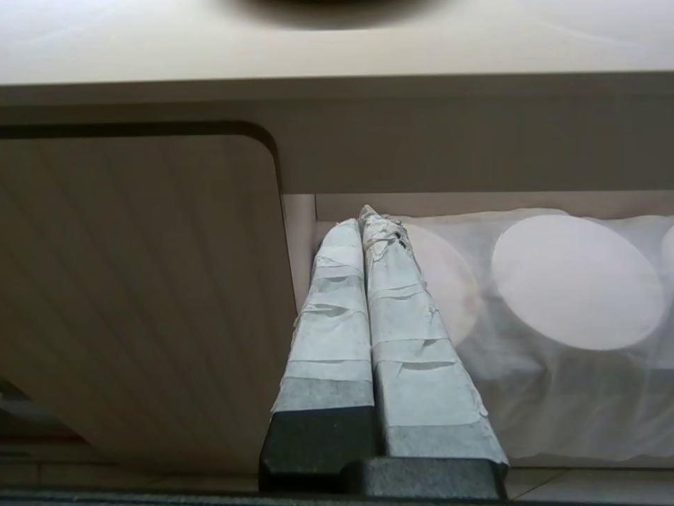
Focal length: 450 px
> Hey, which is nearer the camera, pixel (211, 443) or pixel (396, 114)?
pixel (396, 114)
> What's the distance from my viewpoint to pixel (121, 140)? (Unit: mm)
288 millimetres
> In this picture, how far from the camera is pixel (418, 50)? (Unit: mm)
278 millimetres
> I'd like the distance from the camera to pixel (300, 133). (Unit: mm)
288 millimetres
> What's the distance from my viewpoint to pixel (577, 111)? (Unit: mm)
276 millimetres
